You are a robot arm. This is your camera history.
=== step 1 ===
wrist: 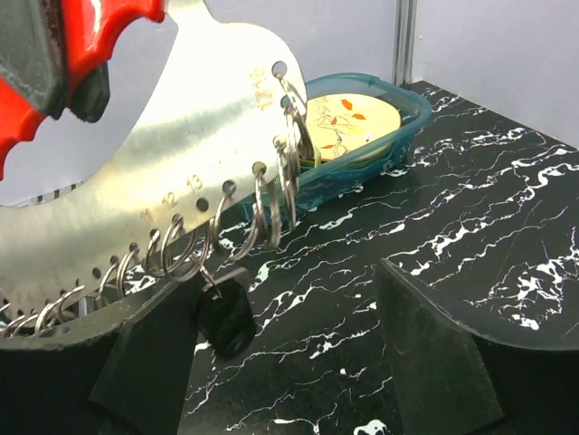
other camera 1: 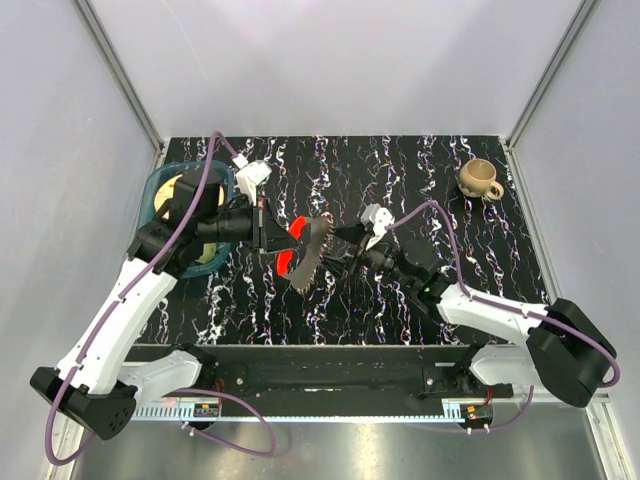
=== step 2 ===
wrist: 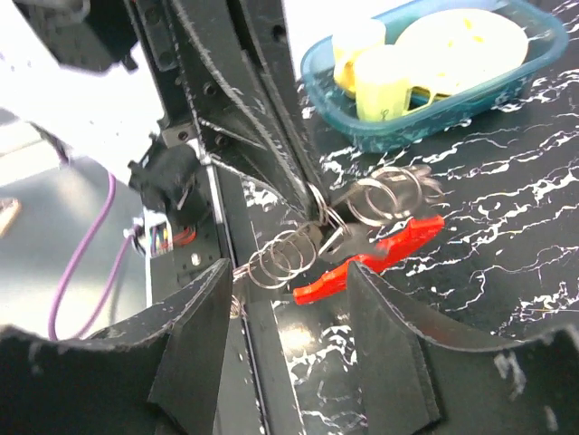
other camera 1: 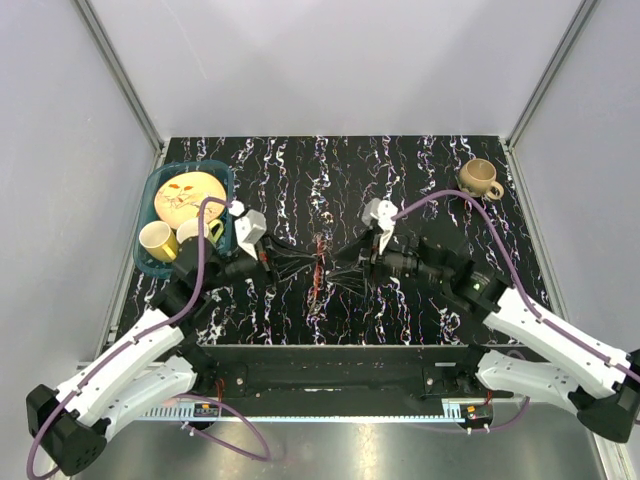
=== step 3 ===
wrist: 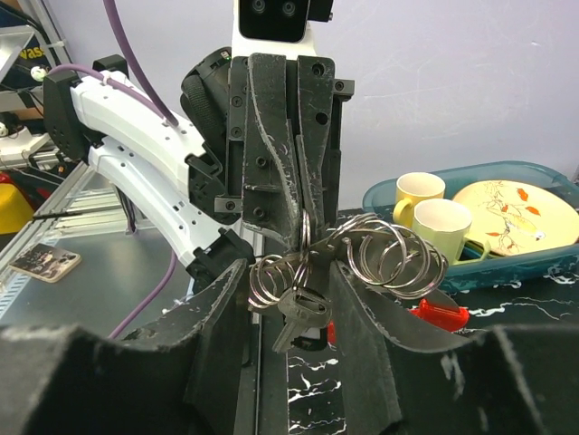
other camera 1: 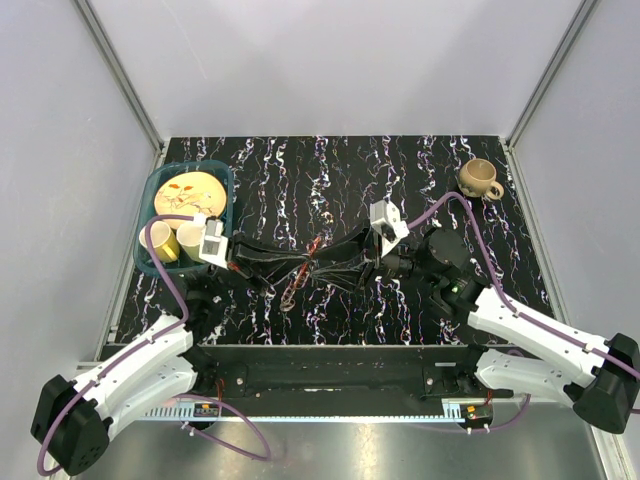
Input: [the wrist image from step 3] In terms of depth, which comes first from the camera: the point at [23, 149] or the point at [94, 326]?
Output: the point at [94, 326]
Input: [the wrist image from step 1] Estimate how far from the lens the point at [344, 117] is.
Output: 631 millimetres
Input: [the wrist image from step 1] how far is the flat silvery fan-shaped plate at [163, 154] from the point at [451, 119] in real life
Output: 676 millimetres
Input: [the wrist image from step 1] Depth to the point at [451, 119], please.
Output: 662 millimetres
